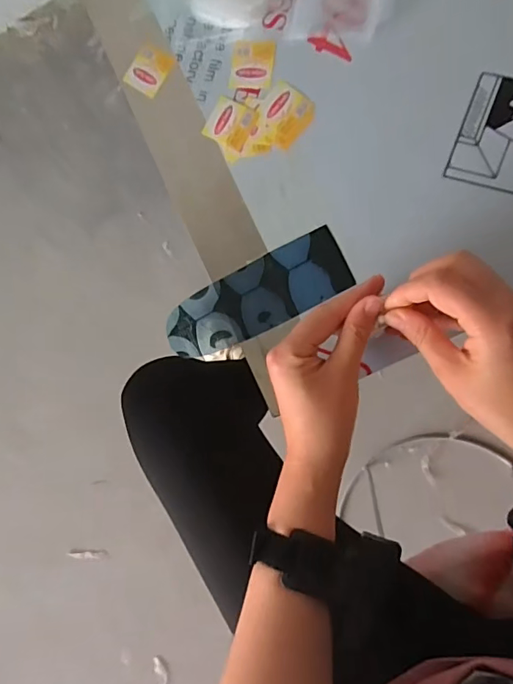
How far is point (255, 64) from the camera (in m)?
0.437
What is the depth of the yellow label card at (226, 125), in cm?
44.1
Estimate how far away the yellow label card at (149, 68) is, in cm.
45.8
